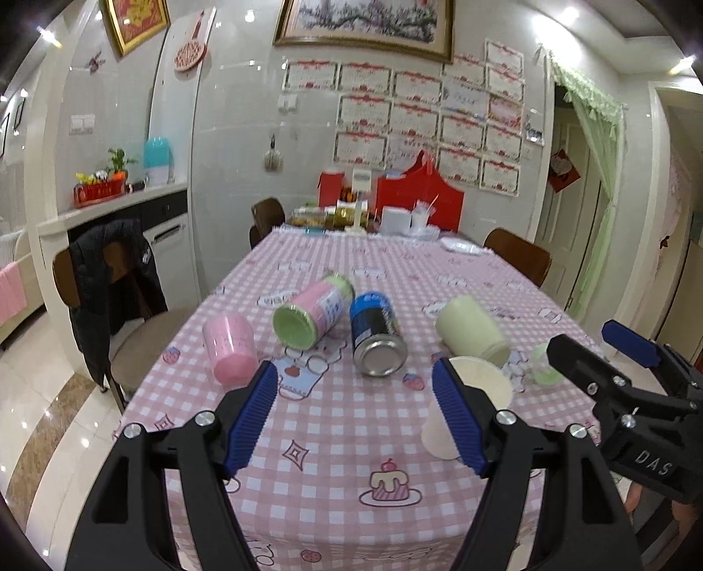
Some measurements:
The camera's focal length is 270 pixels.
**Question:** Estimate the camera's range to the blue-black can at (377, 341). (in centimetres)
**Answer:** 30.3

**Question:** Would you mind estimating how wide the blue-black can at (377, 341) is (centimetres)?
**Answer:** 5.8

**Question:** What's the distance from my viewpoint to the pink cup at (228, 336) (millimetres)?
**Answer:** 281

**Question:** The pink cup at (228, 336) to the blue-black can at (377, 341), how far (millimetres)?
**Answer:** 170

